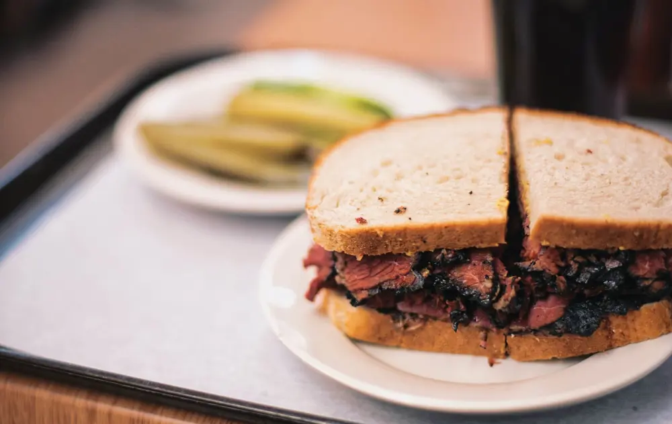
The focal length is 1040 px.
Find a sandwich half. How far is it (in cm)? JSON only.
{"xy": [415, 233], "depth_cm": 34.9}
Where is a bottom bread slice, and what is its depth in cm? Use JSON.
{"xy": [408, 336], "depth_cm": 36.1}
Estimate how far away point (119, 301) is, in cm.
41.8
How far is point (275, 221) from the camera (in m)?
0.469
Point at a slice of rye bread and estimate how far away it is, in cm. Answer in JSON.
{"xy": [414, 186], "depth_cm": 37.8}
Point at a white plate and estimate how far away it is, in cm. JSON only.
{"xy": [226, 85], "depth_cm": 57.8}
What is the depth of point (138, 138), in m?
0.518
